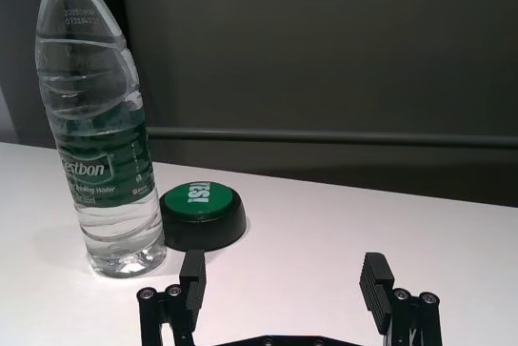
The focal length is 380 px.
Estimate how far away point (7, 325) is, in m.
0.27
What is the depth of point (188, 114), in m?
0.96
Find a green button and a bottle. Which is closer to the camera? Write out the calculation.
Green button: at (198, 199), depth: about 35.2 cm
Bottle: at (87, 71), depth: about 22.8 cm
Compare the depths: 22.8 < 35.2
Answer: bottle
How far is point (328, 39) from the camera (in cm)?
81.5
